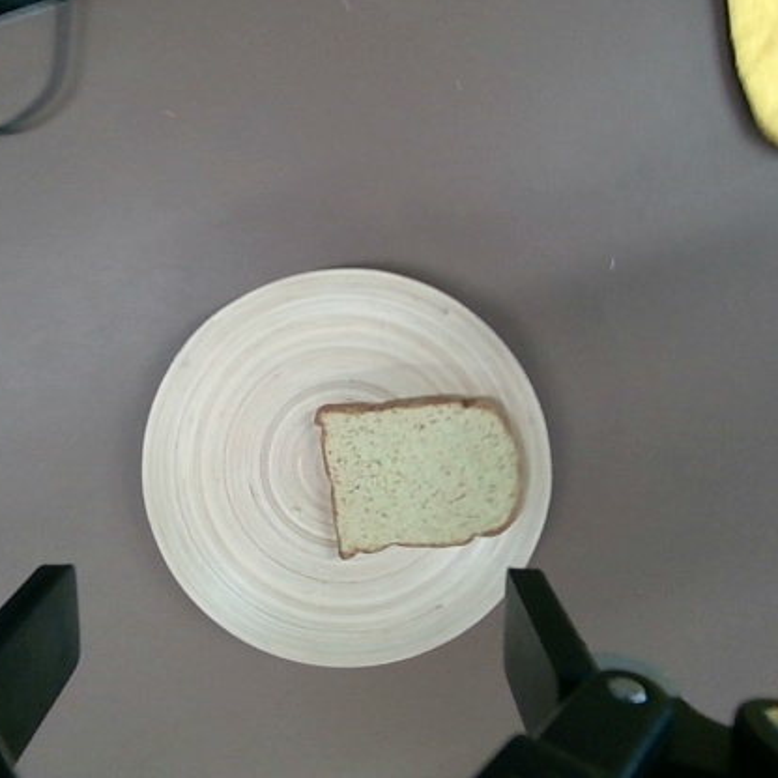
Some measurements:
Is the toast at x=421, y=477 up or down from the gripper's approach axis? Down.
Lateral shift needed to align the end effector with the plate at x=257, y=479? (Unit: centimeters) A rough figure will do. 5 cm to the left.
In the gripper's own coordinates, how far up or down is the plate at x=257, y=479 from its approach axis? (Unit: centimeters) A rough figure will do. 8 cm down.
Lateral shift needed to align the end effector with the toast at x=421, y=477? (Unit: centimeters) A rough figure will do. 7 cm to the right.
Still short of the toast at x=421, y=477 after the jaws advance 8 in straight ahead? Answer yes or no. Yes.
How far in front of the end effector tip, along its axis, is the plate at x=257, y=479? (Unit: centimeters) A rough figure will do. Around 39 cm.
